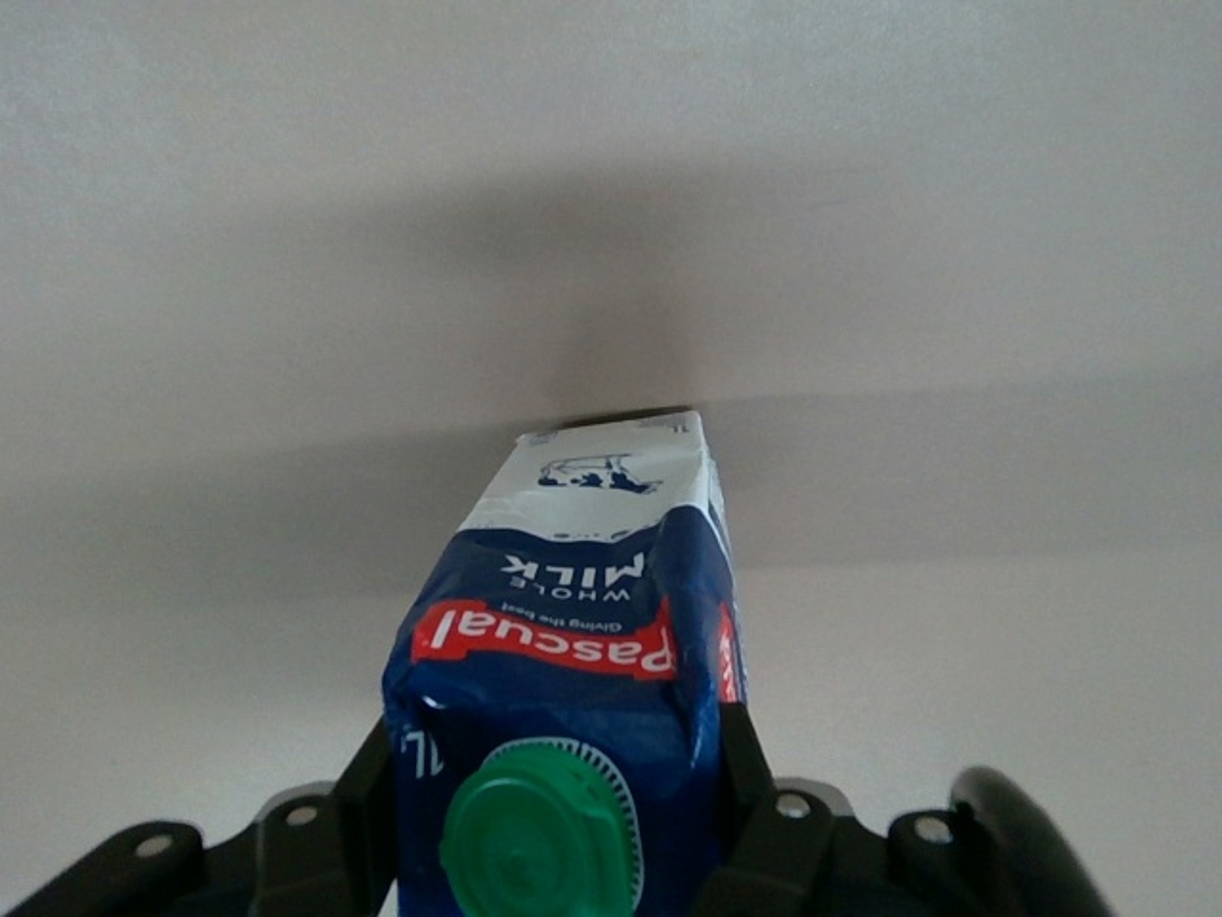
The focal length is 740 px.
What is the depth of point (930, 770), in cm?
37.0
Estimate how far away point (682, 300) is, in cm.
28.0
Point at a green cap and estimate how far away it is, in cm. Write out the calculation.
Position in the image: (541, 835)
Edges: (443, 827), (631, 827)
Size in pixels = 631 − 443 = 188 px
Physical size ≈ 2.9 cm
Depth = focal length × physical size ÷ size in pixels = 740 × 2.9 ÷ 188 = 11.4 cm
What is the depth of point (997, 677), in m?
0.341
